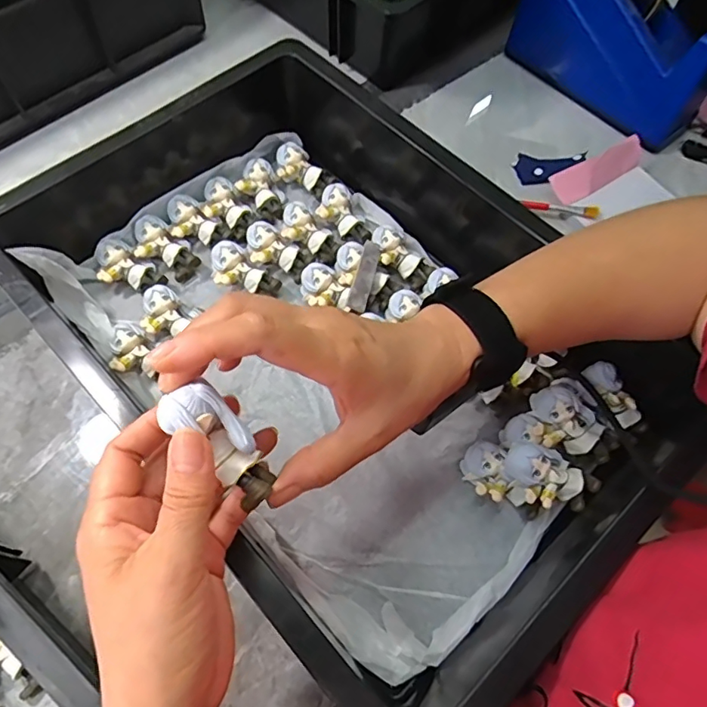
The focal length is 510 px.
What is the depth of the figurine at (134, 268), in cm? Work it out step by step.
Endpoints: (95, 257), (166, 276)
Physical size ≈ 5.9 cm
Size in the image = √((166 - 95)² + (276 - 257)²) = 73 px
Depth = focal length · physical size / size in the image = 510 · 5.9 / 73 = 41.2 cm
